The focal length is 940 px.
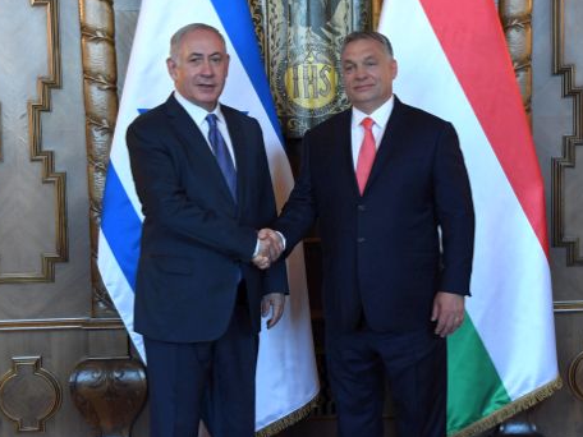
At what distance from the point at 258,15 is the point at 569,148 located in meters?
1.38

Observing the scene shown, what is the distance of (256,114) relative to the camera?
3437mm

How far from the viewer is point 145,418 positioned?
3.89 meters

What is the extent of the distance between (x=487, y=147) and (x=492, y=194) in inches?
6.7

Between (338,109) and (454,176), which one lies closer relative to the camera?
(454,176)

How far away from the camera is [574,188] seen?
3893 mm

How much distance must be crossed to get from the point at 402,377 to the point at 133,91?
1397 mm

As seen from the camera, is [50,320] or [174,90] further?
[50,320]

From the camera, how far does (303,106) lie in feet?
12.4

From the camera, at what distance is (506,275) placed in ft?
11.2

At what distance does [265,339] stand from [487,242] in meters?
0.89

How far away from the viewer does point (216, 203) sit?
9.49ft

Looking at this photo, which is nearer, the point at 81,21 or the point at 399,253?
the point at 399,253

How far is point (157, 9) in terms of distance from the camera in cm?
340

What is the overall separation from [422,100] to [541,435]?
5.00ft

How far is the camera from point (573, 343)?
12.9 feet

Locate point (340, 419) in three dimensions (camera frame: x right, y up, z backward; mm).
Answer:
(159, -650, -3044)

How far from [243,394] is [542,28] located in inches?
76.7

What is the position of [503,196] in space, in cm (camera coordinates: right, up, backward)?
(76, 8, -340)

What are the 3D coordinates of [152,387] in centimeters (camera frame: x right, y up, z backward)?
(-44, -54, -298)

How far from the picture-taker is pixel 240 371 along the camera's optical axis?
10.1ft
